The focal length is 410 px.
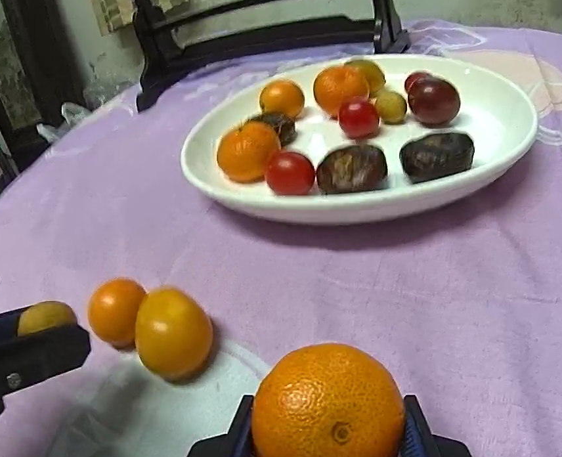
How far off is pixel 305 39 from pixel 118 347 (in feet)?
1.37

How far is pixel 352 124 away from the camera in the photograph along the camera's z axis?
11.09 inches

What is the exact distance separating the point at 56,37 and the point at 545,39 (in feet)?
5.35

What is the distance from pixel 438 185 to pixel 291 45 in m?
0.38

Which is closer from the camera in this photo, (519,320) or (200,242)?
(519,320)

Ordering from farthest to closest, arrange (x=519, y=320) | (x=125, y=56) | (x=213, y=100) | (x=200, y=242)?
(x=125, y=56)
(x=213, y=100)
(x=200, y=242)
(x=519, y=320)

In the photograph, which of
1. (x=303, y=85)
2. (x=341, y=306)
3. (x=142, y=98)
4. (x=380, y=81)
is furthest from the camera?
(x=142, y=98)

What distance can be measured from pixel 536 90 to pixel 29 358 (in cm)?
39.5

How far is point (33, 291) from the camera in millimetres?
277

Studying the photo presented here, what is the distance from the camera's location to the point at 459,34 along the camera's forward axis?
0.45 metres

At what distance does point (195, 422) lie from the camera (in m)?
0.16

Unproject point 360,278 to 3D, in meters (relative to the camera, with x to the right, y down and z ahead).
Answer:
(0.039, 0.024, 0.194)

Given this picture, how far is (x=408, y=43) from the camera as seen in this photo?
459mm

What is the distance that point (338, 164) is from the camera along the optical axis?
0.23m

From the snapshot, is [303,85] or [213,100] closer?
[303,85]

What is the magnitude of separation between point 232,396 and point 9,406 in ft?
0.53

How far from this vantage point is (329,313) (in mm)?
182

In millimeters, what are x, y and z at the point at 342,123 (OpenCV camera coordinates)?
(43, -78, 286)

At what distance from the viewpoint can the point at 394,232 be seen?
0.697 feet

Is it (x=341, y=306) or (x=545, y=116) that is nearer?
(x=341, y=306)

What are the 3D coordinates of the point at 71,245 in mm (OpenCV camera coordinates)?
(-175, 7, 306)

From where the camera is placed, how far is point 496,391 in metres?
0.13

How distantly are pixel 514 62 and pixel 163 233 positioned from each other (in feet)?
1.21
